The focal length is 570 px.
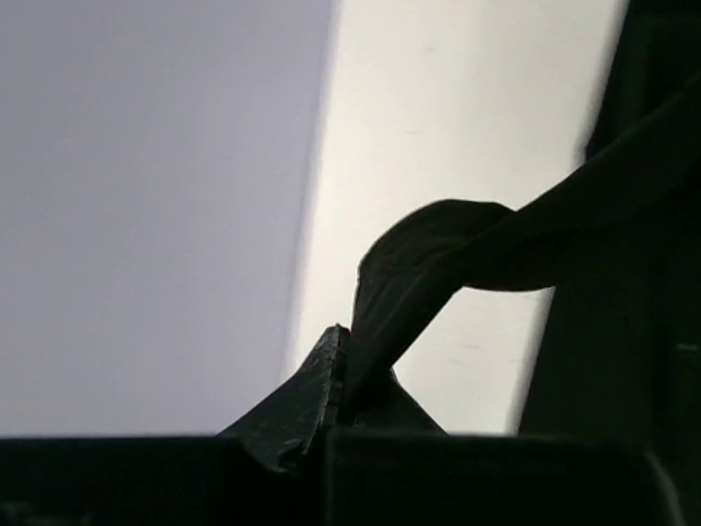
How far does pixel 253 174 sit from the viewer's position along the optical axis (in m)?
0.649

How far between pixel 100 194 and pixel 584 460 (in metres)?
0.578

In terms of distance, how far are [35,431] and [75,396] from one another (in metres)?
0.049

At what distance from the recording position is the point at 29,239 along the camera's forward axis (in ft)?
1.704

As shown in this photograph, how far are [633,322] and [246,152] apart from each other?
42.7 cm

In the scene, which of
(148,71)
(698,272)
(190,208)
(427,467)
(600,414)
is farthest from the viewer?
(190,208)

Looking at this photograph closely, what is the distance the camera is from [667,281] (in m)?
0.421

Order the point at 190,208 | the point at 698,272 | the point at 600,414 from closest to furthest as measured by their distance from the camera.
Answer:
the point at 698,272 → the point at 600,414 → the point at 190,208

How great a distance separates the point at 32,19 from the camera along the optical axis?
1.540ft

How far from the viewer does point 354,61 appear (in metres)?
0.645

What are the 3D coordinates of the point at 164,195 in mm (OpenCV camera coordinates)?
(-189, -68, 589)

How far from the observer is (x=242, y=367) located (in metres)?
0.729

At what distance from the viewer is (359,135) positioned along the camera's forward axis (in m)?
0.652

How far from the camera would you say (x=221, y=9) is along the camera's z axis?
56.8 cm

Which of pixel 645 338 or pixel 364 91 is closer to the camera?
pixel 645 338

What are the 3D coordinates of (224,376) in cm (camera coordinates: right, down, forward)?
(-15.7, 14.3, 71.7)

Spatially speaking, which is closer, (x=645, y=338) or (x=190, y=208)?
(x=645, y=338)

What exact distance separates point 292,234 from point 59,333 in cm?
28.0

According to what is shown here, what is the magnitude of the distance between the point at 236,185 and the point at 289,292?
0.167m

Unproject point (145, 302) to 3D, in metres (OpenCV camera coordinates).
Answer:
(-0.218, 0.043, 0.614)

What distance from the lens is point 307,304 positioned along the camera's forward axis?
74.9 centimetres

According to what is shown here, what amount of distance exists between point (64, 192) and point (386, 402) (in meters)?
0.515
